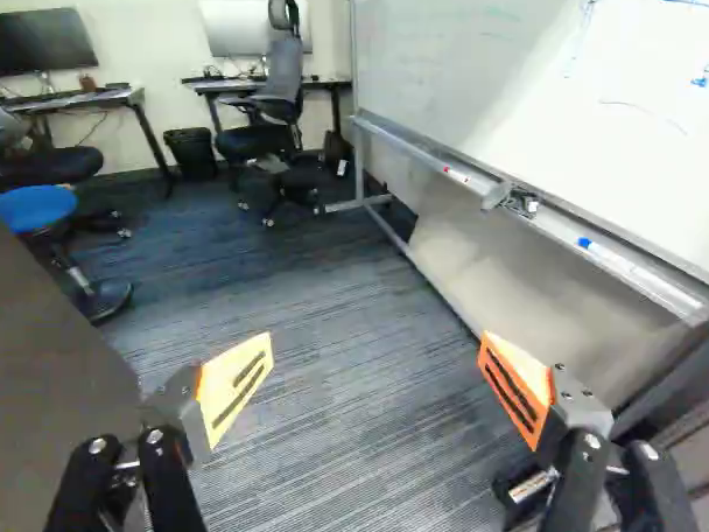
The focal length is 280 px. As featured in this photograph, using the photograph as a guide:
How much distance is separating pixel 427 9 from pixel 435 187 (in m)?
0.69

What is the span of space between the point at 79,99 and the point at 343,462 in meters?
2.72

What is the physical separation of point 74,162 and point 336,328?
179.3 cm

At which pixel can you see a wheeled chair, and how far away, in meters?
[282, 72], 1.841 meters

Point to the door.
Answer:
[39,387]

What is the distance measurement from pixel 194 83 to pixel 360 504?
309.4 cm

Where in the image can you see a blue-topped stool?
(34, 207)

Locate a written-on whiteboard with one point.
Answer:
[545, 90]

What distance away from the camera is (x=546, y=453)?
108 millimetres

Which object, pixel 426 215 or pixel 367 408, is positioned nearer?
pixel 367 408

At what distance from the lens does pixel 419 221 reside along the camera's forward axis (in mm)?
1593

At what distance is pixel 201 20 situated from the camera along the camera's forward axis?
230.1cm

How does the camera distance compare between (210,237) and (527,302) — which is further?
(210,237)

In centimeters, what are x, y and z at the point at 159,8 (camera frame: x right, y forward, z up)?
(-148.6, 218.4, 195.9)

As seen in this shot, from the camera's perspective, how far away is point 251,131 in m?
1.91

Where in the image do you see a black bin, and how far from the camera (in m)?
[192,154], 2.618 m

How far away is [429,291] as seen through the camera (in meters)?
1.47

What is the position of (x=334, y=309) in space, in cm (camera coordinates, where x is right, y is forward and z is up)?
(-10.1, 138.4, -21.9)

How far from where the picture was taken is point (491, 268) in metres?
1.11

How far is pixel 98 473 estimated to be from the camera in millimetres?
92

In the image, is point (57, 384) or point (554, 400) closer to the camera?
point (554, 400)

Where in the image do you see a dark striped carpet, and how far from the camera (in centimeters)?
(324, 417), 98.0 centimeters

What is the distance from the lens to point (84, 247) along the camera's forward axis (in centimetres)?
186.7
